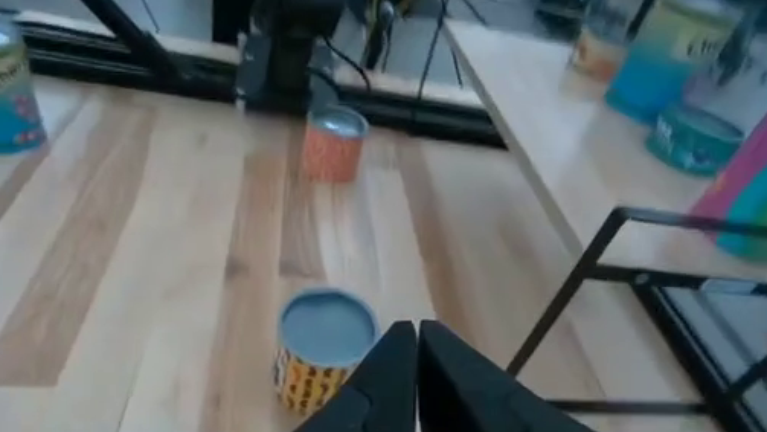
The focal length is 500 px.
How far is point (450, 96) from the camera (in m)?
0.718
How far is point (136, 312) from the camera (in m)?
0.356
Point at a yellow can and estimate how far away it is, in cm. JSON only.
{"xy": [325, 345], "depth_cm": 30.8}
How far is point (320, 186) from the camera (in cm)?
51.9
